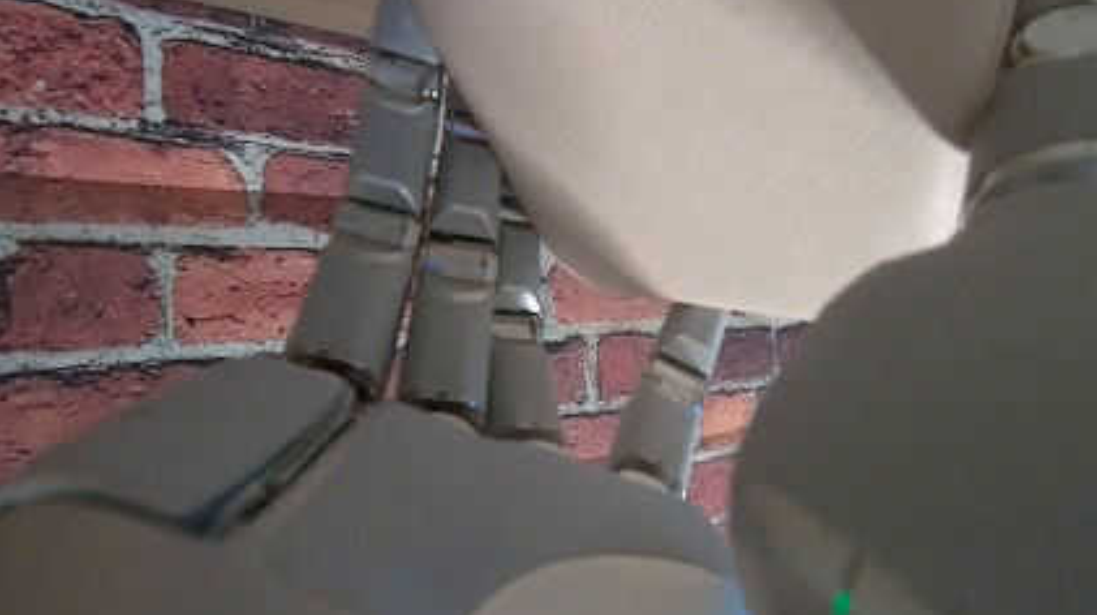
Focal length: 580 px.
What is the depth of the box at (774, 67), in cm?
9.3
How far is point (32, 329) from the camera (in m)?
0.34
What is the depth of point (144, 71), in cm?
37.2
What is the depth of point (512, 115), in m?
0.11
